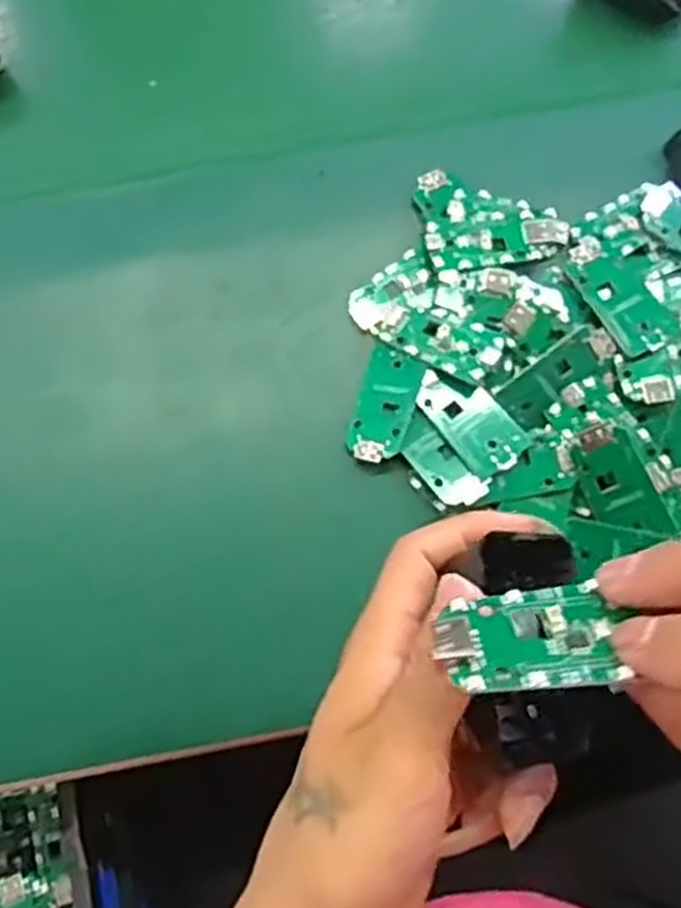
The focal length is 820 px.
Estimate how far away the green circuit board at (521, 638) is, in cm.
21.9
